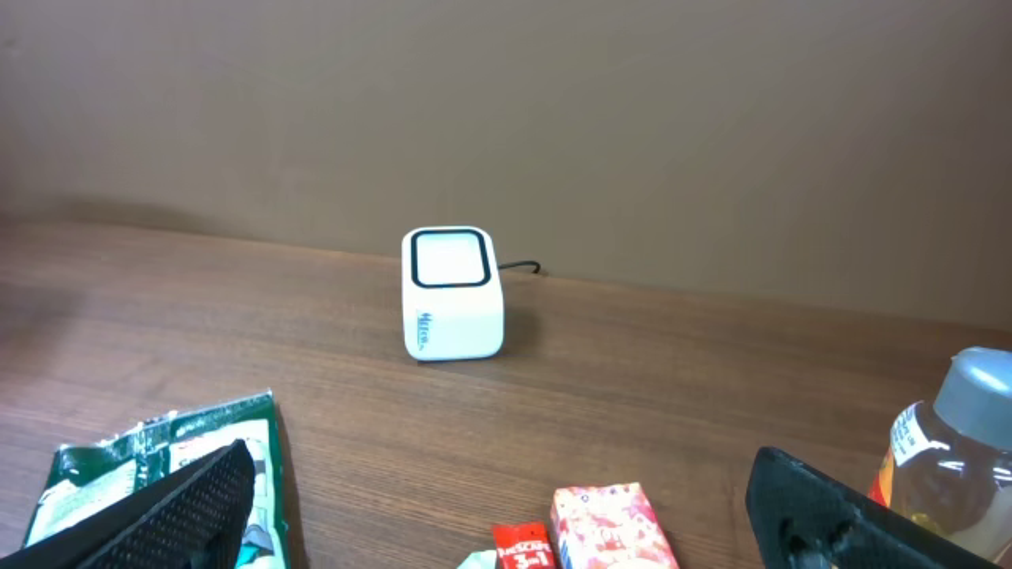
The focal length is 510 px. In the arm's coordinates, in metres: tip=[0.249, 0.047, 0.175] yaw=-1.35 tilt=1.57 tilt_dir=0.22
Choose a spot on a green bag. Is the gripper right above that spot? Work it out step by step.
Green bag: pixel (103, 471)
Spot straight below the gripper: below the picture
Offset right in the picture ≈ -0.249 m
Offset up in the picture ≈ 0.171 m
Picture right, in the arm's axes = (cos(yaw), sin(yaw)) = (cos(-1.35), sin(-1.35)) = (0.219, -0.976)
Picture up, in the arm's axes = (-sin(yaw), cos(yaw)) = (0.976, 0.219)
Move = offset right · picture right + offset up · picture up = -0.249 · (0.219, -0.976) + 0.171 · (0.976, 0.219) = (0.112, 0.280) m
New position = tip + move = (0.249, 0.047) + (0.112, 0.280) = (0.361, 0.327) m
Length of the move = √(0.112² + 0.280²) = 0.302 m
Lined up (within 0.02 m)? 0.302 ≥ 0.02, so no
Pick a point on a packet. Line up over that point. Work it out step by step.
Packet: pixel (609, 536)
Spot straight below the gripper: below the picture
Offset right in the picture ≈ 0.063 m
Offset up in the picture ≈ 0.118 m
Picture right, in the arm's axes = (cos(yaw), sin(yaw)) = (cos(-1.35), sin(-1.35)) = (0.219, -0.976)
Picture up, in the arm's axes = (-sin(yaw), cos(yaw)) = (0.976, 0.219)
Move = offset right · picture right + offset up · picture up = 0.063 · (0.219, -0.976) + 0.118 · (0.976, 0.219) = (0.129, -0.036) m
New position = tip + move = (0.249, 0.047) + (0.129, -0.036) = (0.378, 0.011) m
Length of the move = √(0.129² + (-0.036)²) = 0.134 m
Already lined up (within 0.02 m)? 0.134 ≥ 0.02, so no
